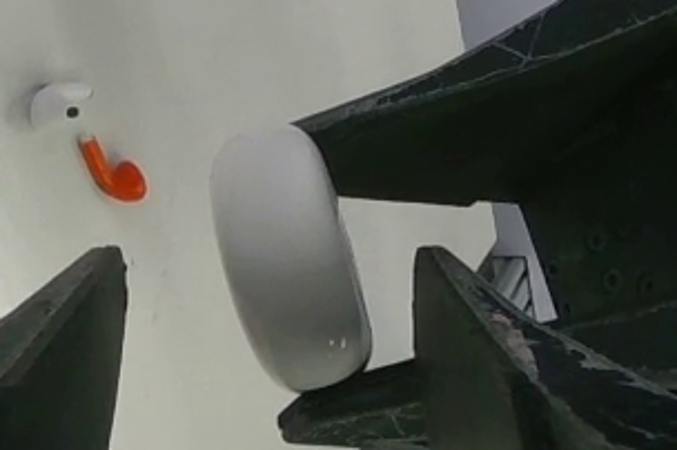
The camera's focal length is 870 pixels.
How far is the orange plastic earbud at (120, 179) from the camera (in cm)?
32.2
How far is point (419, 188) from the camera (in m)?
0.196
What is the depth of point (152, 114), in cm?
35.1
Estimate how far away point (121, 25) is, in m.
0.338
